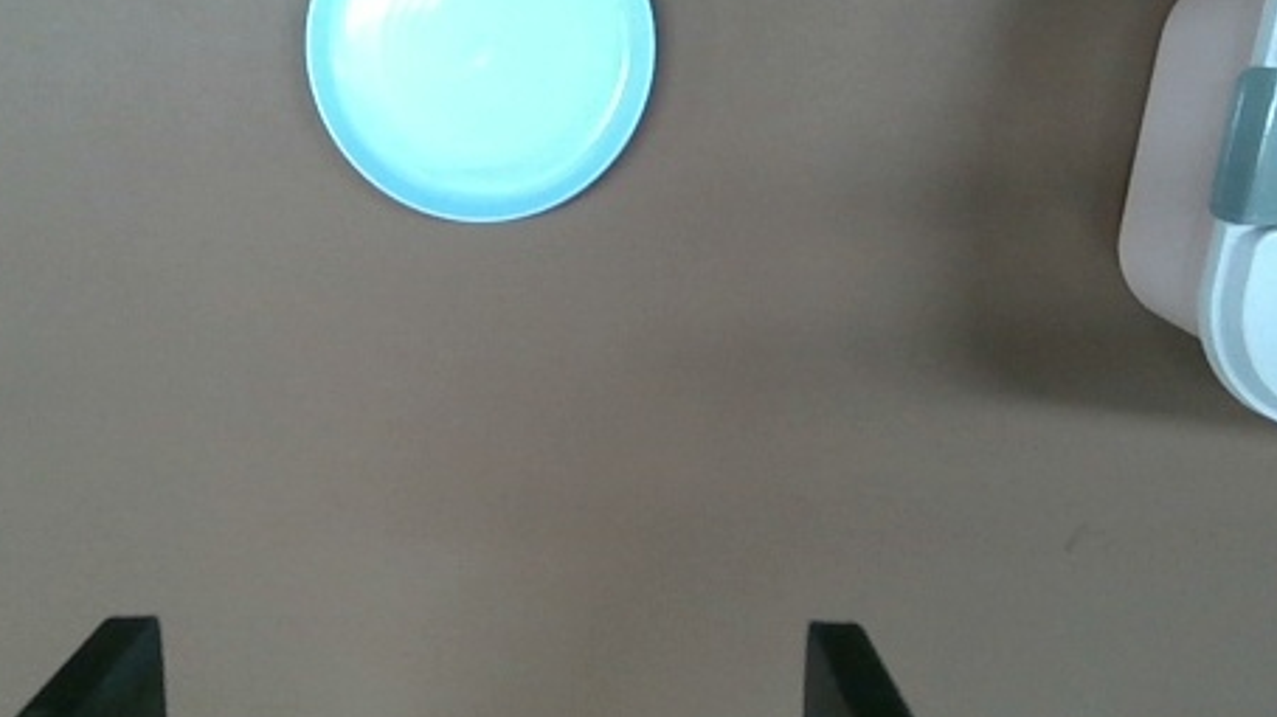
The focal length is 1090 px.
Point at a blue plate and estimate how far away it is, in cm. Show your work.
Position in the image: (482, 43)
Edge pixels: (305, 46), (653, 46)
Size in pixels = 653 − 305 = 348 px
Actual size ≈ 18.6 cm
Distance = focal length × actual size ÷ size in pixels = 1090 × 18.6 ÷ 348 = 58.3 cm
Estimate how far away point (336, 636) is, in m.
0.67
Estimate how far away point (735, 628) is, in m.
0.66
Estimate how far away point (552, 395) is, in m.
0.63
